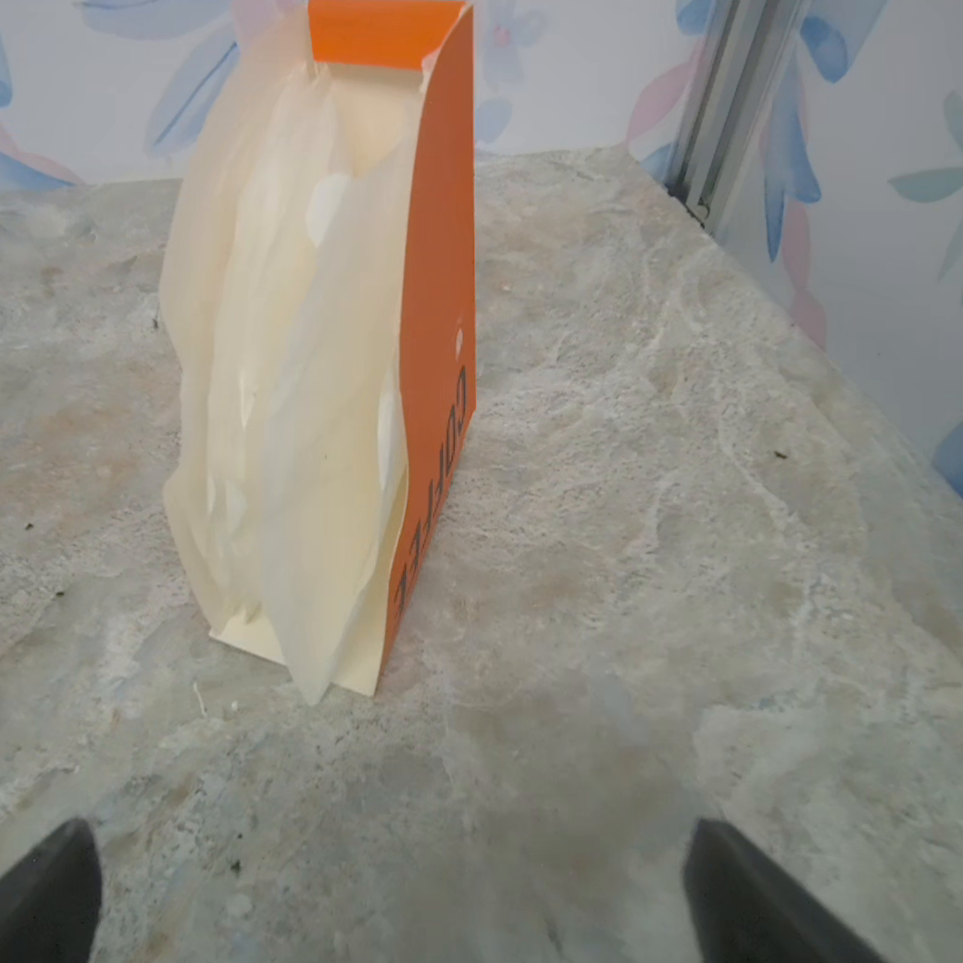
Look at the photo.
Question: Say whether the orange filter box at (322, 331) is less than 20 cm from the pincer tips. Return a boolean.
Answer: true

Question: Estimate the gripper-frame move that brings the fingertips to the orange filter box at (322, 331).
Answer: 1.5 cm to the left, then 5.5 cm up, then 8.3 cm forward

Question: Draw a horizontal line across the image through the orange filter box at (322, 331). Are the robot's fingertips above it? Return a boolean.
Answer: false

